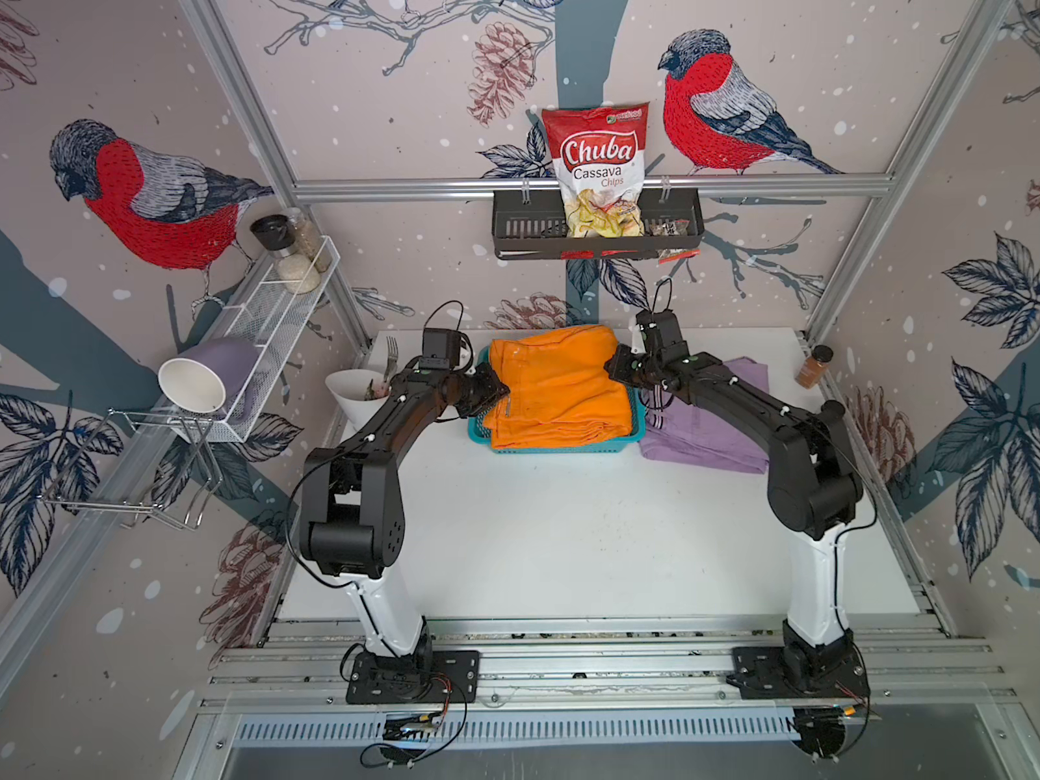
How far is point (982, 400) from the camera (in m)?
0.776
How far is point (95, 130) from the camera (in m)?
0.587
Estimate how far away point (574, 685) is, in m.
0.742
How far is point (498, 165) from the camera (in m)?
0.955
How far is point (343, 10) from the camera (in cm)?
75.0
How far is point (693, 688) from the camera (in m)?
0.739
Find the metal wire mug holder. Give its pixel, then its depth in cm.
(142, 465), 59.2 cm
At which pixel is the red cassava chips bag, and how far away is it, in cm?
(597, 151), 81.5 cm
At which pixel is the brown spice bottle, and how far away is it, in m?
(809, 375), 1.093 m
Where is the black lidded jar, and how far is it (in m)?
(275, 232), 0.794 m
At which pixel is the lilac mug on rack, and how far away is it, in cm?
(208, 376), 61.7 cm
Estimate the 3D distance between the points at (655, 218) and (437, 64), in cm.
48.0
